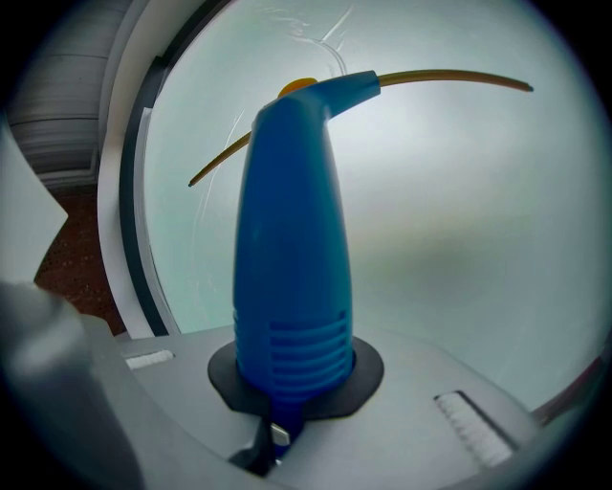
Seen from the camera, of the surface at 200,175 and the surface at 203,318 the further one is the surface at 203,318.
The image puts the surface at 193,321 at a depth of 29.8 cm.
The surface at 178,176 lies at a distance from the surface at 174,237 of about 12.2 cm.
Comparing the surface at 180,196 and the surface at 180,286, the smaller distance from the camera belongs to the surface at 180,196.
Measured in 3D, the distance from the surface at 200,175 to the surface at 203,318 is 29.6 cm.
